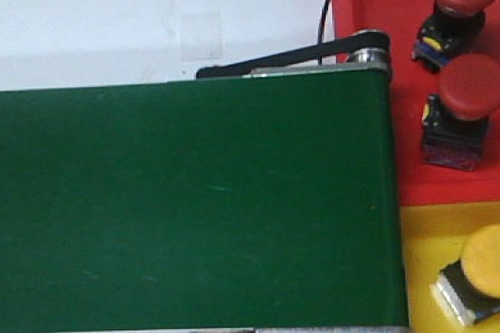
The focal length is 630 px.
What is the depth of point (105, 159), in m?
0.36
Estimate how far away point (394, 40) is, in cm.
44.0
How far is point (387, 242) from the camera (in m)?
0.32
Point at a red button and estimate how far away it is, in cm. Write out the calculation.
Position in the image: (473, 86)
Endpoints: (447, 106), (499, 65)
Apparent size = √((499 - 447)² + (106 - 65)²) = 66 px
Physical size ≈ 3.6 cm
Distance = focal length · physical size / apparent size = 630 · 3.6 / 66 = 34.4 cm
